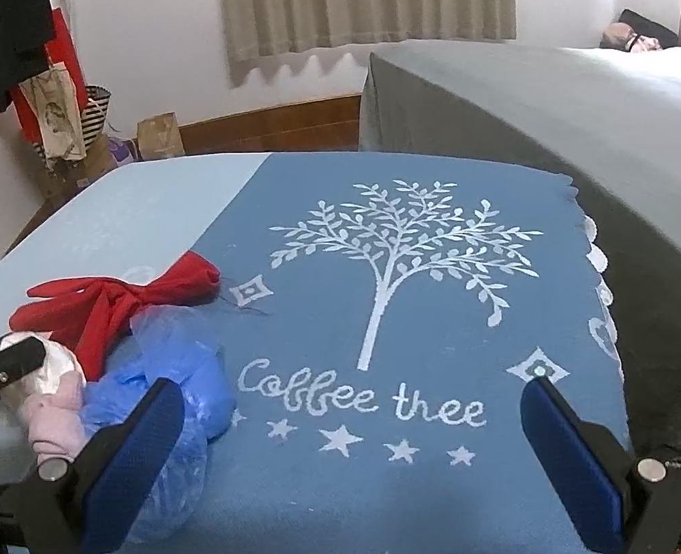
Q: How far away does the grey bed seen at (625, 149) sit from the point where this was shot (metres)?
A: 0.542 m.
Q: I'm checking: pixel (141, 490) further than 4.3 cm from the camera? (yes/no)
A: Yes.
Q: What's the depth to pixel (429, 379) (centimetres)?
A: 21.1 cm.
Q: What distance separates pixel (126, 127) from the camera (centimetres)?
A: 190.9 cm.
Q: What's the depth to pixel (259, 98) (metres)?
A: 1.991 m.
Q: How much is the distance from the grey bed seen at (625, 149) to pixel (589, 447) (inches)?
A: 26.3 in.
